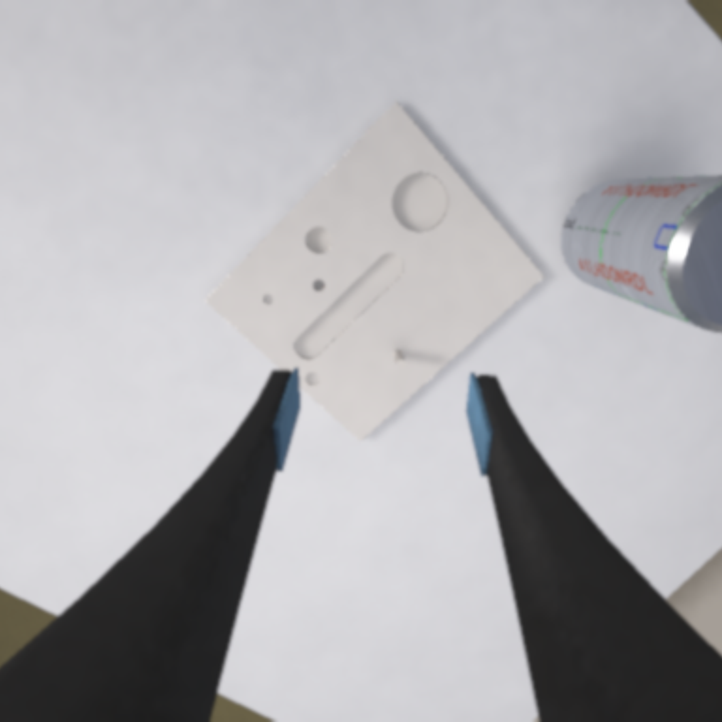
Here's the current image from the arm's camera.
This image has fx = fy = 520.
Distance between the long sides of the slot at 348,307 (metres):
0.018
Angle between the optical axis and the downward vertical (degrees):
18
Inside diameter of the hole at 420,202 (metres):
0.034
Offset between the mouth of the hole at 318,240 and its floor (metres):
0.006
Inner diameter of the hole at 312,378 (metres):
0.010
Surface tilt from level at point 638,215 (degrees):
90
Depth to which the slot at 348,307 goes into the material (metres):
0.005
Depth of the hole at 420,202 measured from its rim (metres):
0.006
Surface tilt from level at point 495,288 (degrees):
0
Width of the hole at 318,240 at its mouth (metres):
0.016
